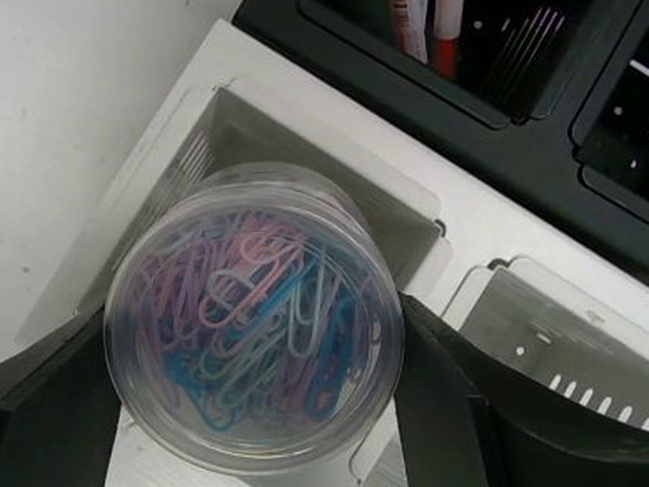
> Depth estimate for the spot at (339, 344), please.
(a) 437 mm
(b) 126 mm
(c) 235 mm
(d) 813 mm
(b)
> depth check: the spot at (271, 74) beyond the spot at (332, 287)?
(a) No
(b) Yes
(b)
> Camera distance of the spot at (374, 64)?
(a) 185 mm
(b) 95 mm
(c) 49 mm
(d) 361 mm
(a)
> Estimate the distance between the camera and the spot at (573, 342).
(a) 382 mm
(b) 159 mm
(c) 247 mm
(c)
